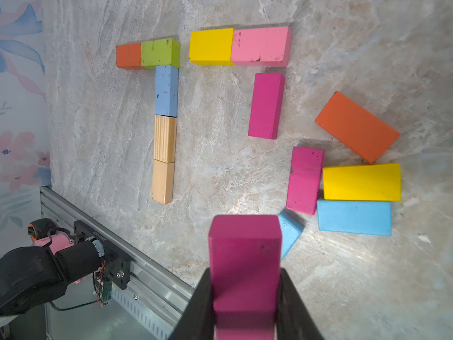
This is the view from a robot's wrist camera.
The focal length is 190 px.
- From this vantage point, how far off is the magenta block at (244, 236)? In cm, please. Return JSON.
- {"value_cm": 7.0}
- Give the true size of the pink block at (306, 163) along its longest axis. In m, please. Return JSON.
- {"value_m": 0.060}
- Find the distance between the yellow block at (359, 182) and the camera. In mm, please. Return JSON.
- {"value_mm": 168}
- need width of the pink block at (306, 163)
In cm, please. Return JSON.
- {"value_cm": 2.9}
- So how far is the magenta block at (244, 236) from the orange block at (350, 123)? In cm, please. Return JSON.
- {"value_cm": 14.4}
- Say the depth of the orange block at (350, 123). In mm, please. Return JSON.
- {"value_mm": 166}
